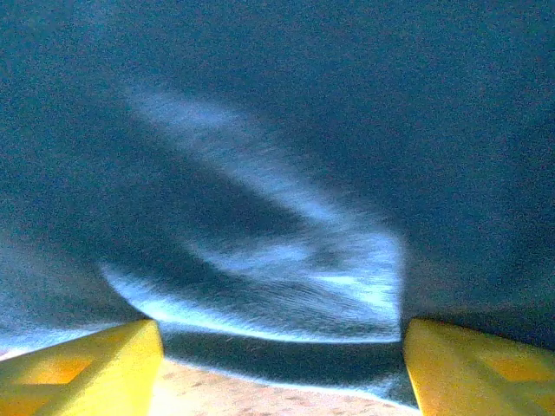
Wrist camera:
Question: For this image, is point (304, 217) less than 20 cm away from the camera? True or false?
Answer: true

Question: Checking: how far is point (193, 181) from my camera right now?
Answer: about 8.4 cm

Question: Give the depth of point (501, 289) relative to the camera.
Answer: about 8.3 cm

